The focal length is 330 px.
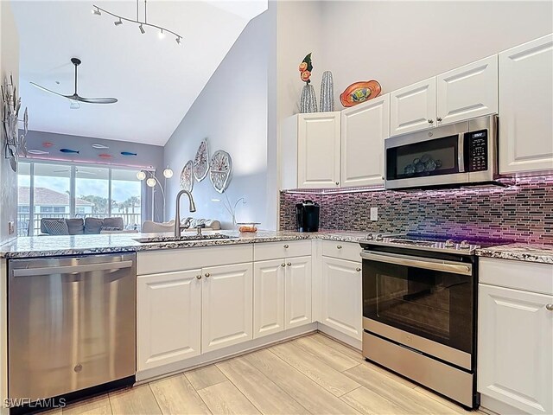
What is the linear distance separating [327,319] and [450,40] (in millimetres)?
2395

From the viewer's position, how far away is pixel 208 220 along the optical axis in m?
6.20

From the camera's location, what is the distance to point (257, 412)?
5.70 feet

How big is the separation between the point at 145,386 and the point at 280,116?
247 cm

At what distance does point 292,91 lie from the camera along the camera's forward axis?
327cm

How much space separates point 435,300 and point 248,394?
1227 mm

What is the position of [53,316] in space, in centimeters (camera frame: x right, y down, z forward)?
(-117, 57, 171)

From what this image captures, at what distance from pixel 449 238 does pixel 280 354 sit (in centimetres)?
152

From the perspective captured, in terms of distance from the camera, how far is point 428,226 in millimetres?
2582

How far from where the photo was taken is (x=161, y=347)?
2.03m

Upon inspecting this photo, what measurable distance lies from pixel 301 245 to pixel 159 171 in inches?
291

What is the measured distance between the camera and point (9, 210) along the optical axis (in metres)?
2.14

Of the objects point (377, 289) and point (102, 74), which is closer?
point (377, 289)

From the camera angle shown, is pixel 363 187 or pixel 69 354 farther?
pixel 363 187

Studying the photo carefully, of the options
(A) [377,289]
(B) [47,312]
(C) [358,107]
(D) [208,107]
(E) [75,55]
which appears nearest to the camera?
(B) [47,312]

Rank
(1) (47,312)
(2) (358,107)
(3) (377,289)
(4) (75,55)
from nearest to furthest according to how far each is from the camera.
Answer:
(1) (47,312), (3) (377,289), (2) (358,107), (4) (75,55)

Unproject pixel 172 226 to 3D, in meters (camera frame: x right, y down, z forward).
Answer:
(-1.54, 0.27, 4.82)

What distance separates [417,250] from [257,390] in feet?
4.21

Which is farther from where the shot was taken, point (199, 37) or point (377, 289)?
point (199, 37)

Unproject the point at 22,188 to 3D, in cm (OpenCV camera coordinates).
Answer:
(-581, -44, 744)

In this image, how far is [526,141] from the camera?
1.79 m

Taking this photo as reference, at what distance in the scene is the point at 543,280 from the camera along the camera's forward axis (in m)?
1.52

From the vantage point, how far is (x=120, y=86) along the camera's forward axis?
6.26 meters
